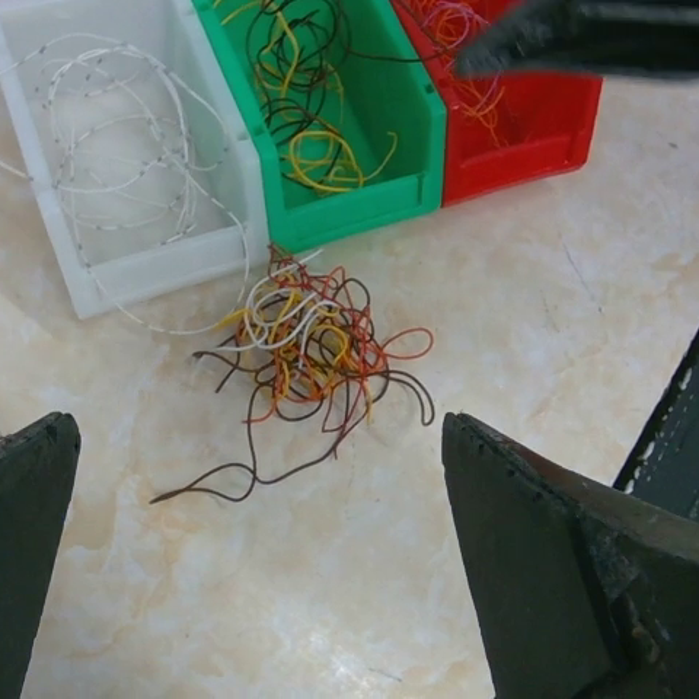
* **fingertips → the green plastic bin seen at <391, 102>:** 32.1 cm
* **L/R of the red plastic bin seen at <536, 149> w.r.t. gripper:** Right
* **fingertip-to-white bin seen at <141, 268> lateral offset:** Left by 6.6 cm
* **TCP approach distance the white bin seen at <141, 268>:** 18.5 cm
